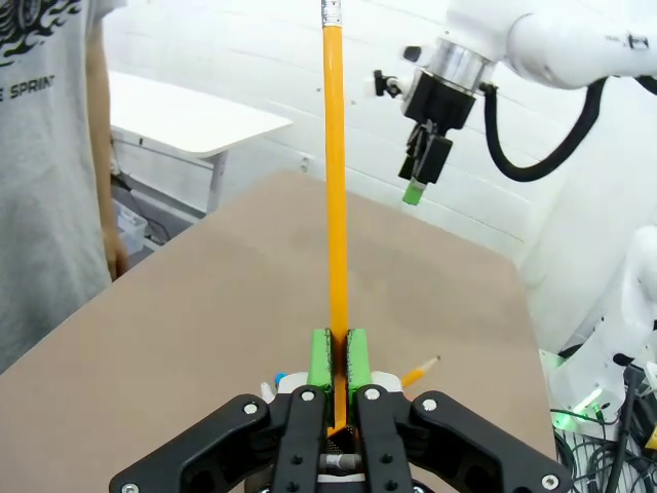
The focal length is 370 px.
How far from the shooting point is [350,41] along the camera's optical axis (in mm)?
1460

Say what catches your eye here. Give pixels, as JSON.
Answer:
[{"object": "pencil", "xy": [334, 185]}]

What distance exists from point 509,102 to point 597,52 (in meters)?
1.254

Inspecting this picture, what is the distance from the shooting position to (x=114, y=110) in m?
0.918

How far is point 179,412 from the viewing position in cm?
29.9

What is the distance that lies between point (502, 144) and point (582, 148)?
14.98 inches

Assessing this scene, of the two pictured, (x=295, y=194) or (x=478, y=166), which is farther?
(x=478, y=166)

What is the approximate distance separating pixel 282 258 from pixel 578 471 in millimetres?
649

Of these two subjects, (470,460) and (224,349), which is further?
(224,349)

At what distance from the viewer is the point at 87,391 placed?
0.278 m

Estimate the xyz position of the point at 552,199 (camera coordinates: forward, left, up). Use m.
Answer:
(1.465, -1.020, 0.234)

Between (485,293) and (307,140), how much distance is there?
1.304 metres

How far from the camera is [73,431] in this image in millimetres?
241

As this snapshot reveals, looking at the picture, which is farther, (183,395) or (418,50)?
(418,50)

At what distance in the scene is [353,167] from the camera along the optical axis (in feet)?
5.617

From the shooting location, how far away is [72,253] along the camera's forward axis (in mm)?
396

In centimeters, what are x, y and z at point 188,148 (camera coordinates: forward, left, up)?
(80.6, 32.5, 24.0)

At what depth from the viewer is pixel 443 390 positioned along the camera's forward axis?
412mm
